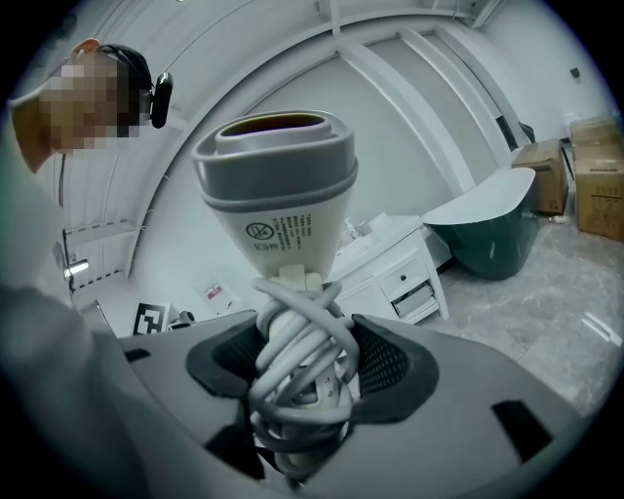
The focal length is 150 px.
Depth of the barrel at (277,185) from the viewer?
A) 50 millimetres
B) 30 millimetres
A
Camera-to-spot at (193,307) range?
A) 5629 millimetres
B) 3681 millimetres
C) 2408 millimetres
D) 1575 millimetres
D
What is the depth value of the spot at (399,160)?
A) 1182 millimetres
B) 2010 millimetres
A
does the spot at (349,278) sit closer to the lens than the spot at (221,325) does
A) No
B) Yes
A
